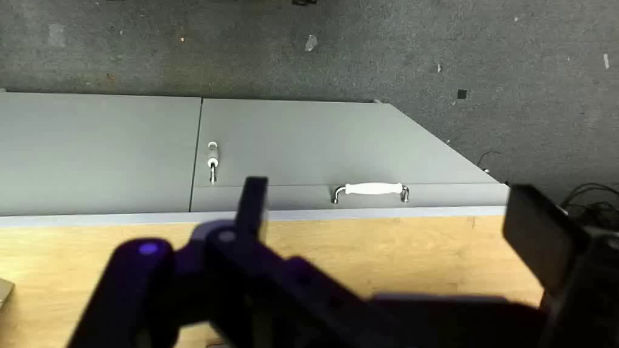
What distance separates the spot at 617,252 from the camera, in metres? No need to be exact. It's about 0.12 m away.
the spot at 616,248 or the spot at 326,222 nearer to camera The spot at 616,248.
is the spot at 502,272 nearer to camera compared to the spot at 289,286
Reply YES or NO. NO
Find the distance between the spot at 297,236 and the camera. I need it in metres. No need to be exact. Depth: 0.74 m.
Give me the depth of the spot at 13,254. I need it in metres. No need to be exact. Close to 0.66 m.
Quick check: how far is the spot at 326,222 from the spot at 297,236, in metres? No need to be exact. 0.05 m or so.
